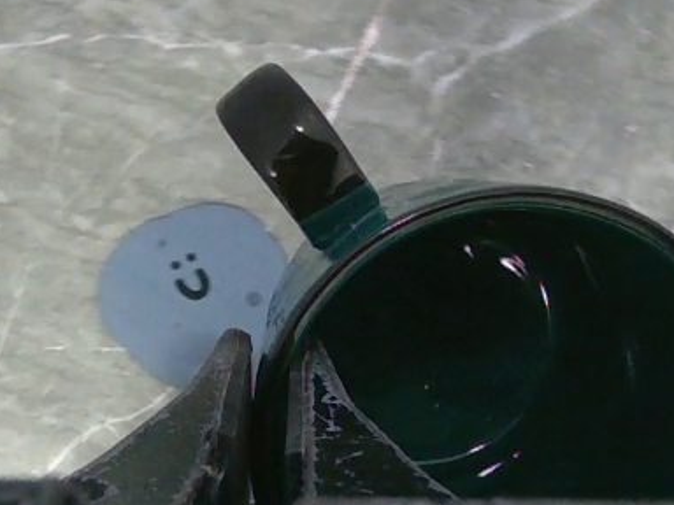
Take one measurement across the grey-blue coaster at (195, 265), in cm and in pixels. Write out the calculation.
Real span ≈ 8.5 cm
Opposite edges: (108, 330), (280, 247)
Span in pixels = √((280 − 108)² + (330 − 247)²) = 191 px
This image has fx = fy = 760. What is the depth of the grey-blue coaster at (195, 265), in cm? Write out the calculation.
Distance from the camera = focal length × real span ÷ span in pixels = 760 × 8.5 ÷ 191 = 33.8 cm
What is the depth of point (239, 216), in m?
0.343
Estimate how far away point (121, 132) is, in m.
0.336
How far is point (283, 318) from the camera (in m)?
0.128
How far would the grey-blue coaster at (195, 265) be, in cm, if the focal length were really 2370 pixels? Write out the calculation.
Distance from the camera = focal length × real span ÷ span in pixels = 2370 × 8.5 ÷ 191 = 105.5 cm
